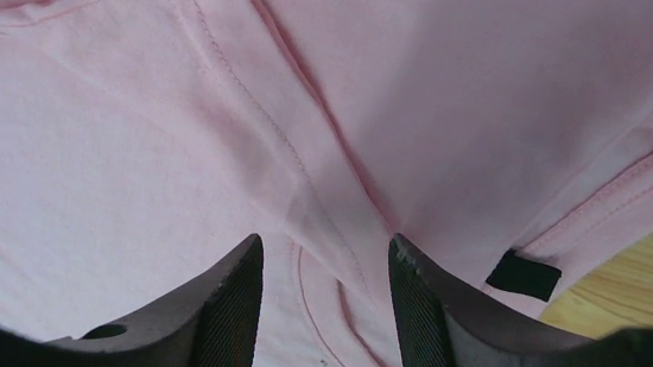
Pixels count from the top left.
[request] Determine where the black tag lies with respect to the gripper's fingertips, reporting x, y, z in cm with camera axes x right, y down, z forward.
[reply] (6.7, 1.2, 1.0)
